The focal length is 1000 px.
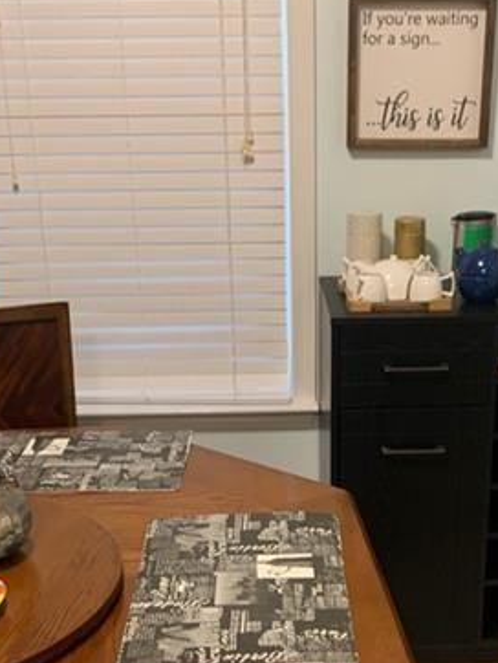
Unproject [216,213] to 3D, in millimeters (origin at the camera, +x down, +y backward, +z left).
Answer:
(-300, -2678, 82)

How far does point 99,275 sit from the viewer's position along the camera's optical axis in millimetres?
2724

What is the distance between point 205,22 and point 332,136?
41cm

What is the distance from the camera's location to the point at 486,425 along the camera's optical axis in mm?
2353

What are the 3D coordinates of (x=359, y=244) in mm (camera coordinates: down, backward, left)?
(-211, -2542, -276)

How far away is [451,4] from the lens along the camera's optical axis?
2.51 metres

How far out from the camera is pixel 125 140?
2.64 meters

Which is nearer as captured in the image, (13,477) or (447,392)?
(13,477)

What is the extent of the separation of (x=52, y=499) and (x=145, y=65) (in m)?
1.30

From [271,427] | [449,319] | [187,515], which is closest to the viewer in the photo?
[187,515]

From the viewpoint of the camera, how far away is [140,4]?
8.41 feet

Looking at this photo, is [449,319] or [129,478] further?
[449,319]

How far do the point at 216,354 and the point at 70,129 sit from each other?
687mm

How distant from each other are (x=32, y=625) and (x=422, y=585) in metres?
1.41

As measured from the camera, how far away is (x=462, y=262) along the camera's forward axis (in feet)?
7.90

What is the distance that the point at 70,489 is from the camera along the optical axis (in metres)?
1.73

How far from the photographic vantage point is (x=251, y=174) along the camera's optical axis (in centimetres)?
265

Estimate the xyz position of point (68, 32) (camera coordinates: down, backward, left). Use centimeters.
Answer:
(-72, -258, 44)

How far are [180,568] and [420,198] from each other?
1511 millimetres

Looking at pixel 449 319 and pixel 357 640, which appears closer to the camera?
pixel 357 640

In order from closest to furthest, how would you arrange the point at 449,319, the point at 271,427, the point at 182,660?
the point at 182,660, the point at 449,319, the point at 271,427

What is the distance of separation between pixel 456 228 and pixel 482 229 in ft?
0.25

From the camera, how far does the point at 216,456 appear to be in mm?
1867
